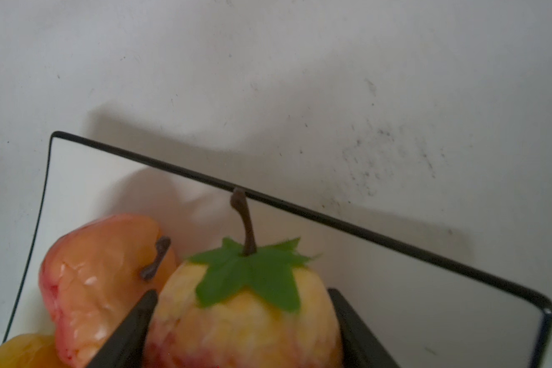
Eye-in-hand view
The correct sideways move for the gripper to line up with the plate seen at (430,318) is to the right.
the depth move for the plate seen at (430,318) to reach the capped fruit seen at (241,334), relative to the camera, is closer
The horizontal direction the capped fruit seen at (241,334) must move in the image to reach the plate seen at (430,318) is right.
